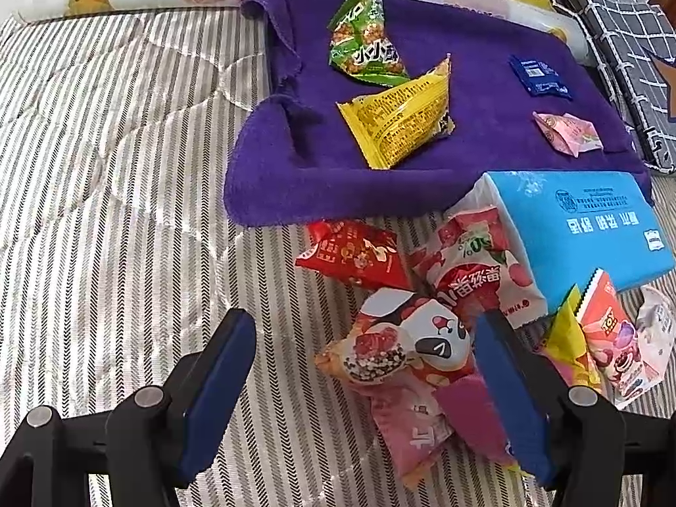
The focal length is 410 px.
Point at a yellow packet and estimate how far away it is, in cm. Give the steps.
Pixel: (392, 121)
Endpoints: (356, 139), (448, 98)
Span in the image = √((448 - 356)² + (139 - 98)²) = 101 px
Actual span ≈ 6.5 cm
Depth = focal length · actual span / span in the image = 410 · 6.5 / 101 = 26.4 cm
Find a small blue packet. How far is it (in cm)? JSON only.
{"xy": [534, 74], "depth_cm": 37.0}
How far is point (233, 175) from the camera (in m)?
0.207
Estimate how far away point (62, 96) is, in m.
0.229
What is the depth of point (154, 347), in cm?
17.4
